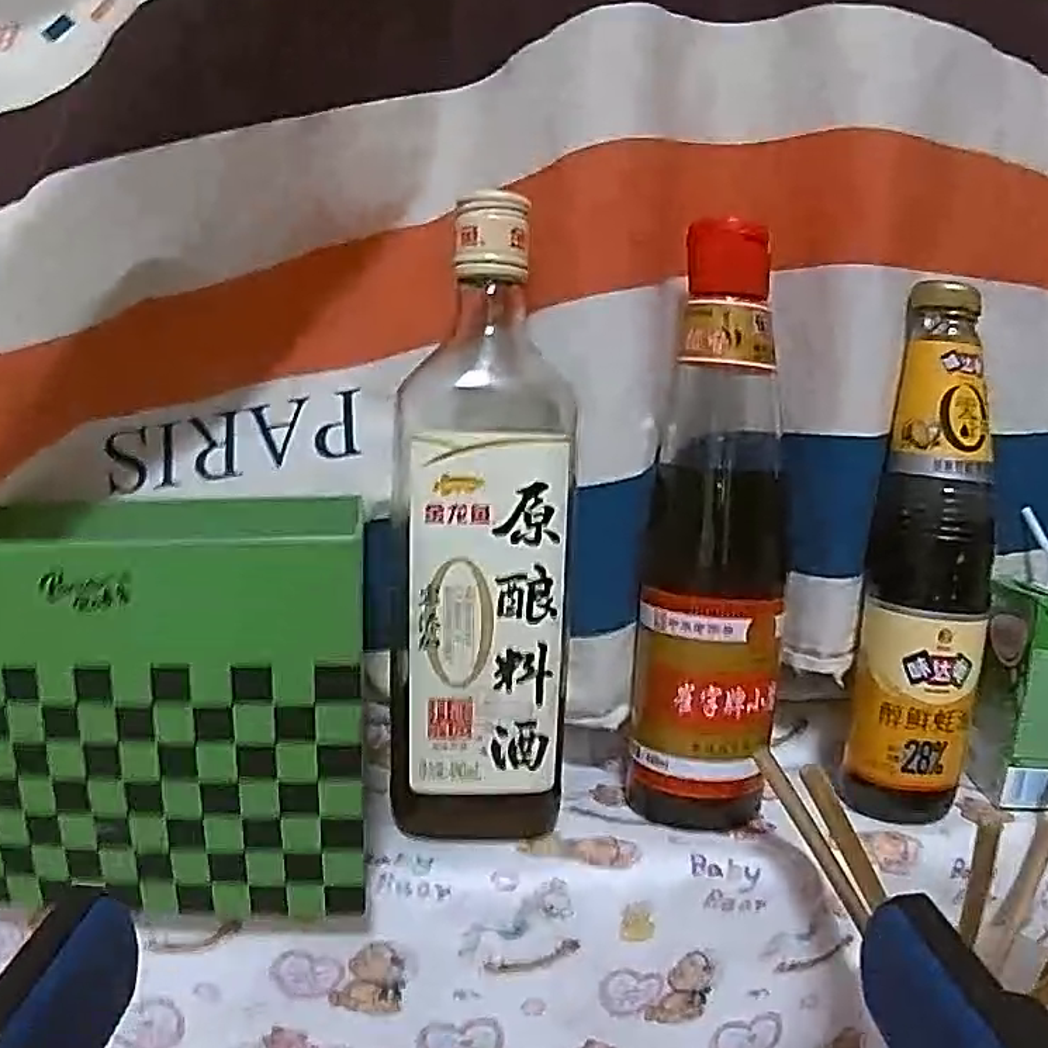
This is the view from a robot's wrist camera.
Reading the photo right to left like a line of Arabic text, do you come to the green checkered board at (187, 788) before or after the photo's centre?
after
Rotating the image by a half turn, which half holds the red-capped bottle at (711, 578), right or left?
left
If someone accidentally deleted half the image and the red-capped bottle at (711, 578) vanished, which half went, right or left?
right
